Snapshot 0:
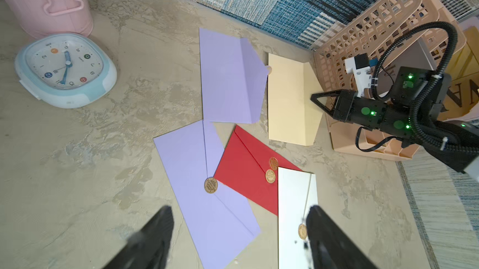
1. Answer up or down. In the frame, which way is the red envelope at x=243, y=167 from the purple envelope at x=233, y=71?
down
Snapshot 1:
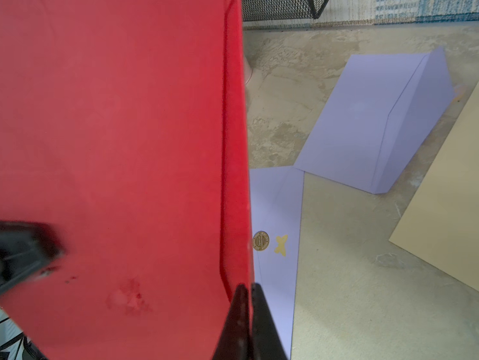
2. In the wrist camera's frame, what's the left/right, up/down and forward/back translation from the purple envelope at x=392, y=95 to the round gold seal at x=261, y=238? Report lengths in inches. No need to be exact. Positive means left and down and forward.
[7, 7, 0]
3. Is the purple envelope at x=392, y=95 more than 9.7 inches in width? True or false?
false
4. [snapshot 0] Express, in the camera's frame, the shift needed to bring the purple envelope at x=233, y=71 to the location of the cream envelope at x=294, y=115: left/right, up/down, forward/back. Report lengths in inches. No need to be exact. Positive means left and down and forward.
[-6, 4, 2]
